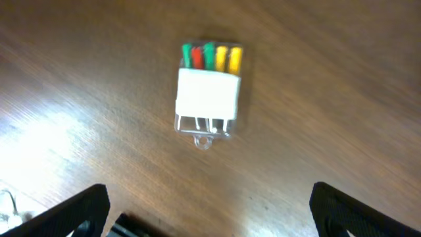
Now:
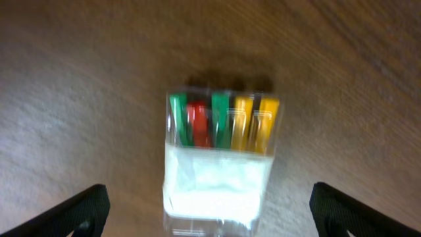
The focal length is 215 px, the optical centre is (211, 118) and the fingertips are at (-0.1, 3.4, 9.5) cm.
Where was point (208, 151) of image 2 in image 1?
[202, 71]
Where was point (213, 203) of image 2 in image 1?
[205, 104]
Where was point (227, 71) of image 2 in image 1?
[213, 35]
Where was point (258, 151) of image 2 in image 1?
[231, 73]
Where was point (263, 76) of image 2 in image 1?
[232, 38]
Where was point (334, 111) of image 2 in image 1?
[273, 59]
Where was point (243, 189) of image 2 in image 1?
[222, 94]
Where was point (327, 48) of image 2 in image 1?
[265, 23]
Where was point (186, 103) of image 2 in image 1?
[191, 48]
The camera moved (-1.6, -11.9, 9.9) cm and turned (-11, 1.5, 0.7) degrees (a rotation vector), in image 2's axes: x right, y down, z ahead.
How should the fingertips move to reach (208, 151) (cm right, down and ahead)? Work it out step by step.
In image 1: (202, 71)
Lens distortion: small
Without the rotation = (202, 71) rotated by (11, -1.5, -0.7) degrees = (195, 25)
Shift in y = 25 - 151 = -126 px
Pixels from centre = 25 - 118 = -93 px
Depth = (focal length · move down - pixels from centre · move ahead) / shift = (215 · (-11.9) - (-93) · 9.9) / (-126) = (-2558.5 - (-920.7)) / (-126) = -1637.8 / (-126) = 13.0 cm
Right of the camera = (x - centre x) · depth / focal length = (208 - 211) · 13.0 / 215 = -0.2 cm
Down from the camera = (y - centre y) · depth / focal length = (151 - 118) · 13.0 / 215 = 2.0 cm
Offset = (right, down, depth) - fingertips = (-0.2, 2.0, 13.0) - (-0.1, 3.4, 9.5) = (-0.1, -1.4, 3.5) cm
If I closed now, would that point be between the fingertips? no
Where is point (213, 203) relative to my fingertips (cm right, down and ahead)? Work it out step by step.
In image 1: (205, 104)
Lens distortion: small
Without the rotation = (205, 104) rotated by (11, -1.5, -0.7) degrees = (199, 62)
Shift in y = 62 - 203 = -141 px
Pixels from centre = 62 - 118 = -56 px
Depth = (focal length · move down - pixels from centre · move ahead) / shift = (215 · (-11.9) - (-56) · 9.9) / (-141) = (-2558.5 - (-554.4)) / (-141) = -2004.1 / (-141) = 14.2 cm
Right of the camera = (x - centre x) · depth / focal length = (213 - 211) · 14.2 / 215 = 0.1 cm
Down from the camera = (y - centre y) · depth / focal length = (203 - 118) · 14.2 / 215 = 5.6 cm
Offset = (right, down, depth) - fingertips = (0.1, 5.6, 14.2) - (-0.1, 3.4, 9.5) = (0.2, 2.2, 4.7) cm
If I closed now, would that point be between the fingertips? no
